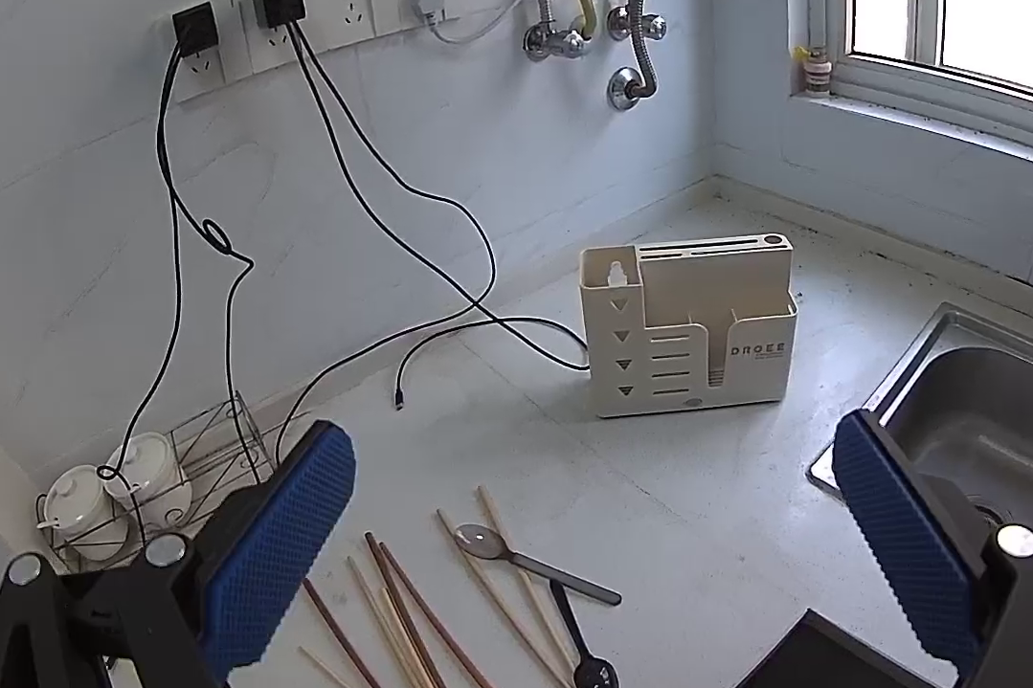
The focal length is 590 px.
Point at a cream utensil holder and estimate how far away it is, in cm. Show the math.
Pixel: (684, 331)
Edges: (586, 335), (797, 316)
Size in the image = √((797 − 586)² + (335 − 316)²) = 212 px
Real size ≈ 20.8 cm
Depth = focal length × real size / size in the image = 590 × 20.8 / 212 = 57.9 cm
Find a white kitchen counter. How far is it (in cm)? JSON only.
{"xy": [700, 483], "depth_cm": 53.6}
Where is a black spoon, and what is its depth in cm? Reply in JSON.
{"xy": [590, 666], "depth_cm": 37.6}
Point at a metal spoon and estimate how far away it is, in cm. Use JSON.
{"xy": [527, 559], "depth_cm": 47.2}
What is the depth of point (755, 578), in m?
0.44
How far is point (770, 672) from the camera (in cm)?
46.0
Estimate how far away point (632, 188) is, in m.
0.94
